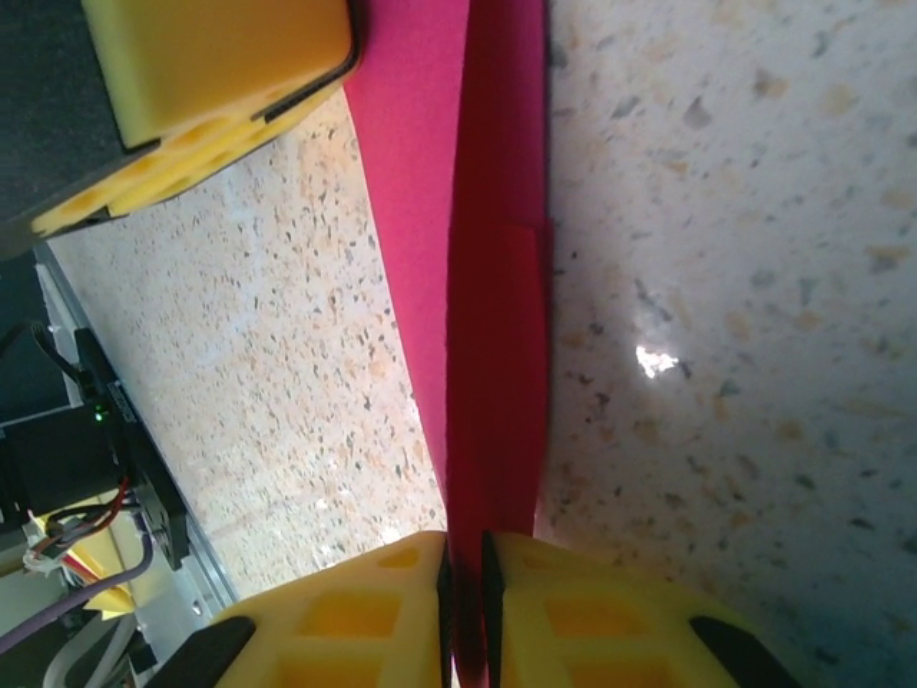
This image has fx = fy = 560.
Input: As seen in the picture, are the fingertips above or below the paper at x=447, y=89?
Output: Below.
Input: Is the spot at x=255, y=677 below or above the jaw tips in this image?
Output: Below.
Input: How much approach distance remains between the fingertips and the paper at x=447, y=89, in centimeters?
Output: 2.3 cm.
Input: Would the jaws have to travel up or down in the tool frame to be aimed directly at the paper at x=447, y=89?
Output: Up.
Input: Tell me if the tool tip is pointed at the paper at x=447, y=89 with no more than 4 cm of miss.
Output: No.
